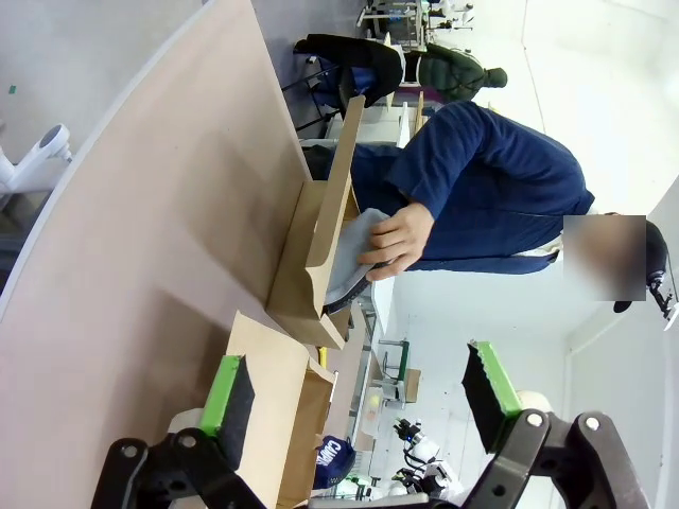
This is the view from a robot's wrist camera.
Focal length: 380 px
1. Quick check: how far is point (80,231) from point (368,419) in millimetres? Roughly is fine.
2364 mm
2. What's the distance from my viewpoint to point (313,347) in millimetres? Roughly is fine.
793 mm
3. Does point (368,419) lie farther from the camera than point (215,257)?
yes
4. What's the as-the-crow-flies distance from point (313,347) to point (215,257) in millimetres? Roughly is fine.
424 mm
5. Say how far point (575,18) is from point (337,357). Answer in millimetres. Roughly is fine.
3715 mm
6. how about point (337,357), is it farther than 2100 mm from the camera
no
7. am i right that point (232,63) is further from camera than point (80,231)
yes
